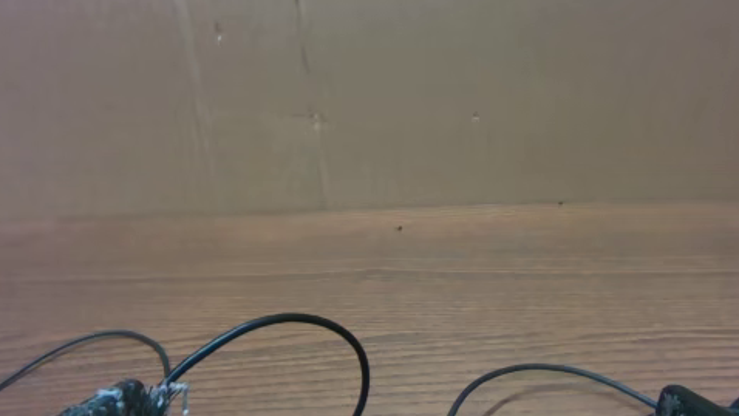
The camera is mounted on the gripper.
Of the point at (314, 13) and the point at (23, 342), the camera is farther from the point at (314, 13).
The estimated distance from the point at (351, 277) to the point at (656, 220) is 0.344 m.
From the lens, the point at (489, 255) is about 0.505 m away.
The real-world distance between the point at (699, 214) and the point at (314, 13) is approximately 0.487 m.
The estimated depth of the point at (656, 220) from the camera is 0.535 m.
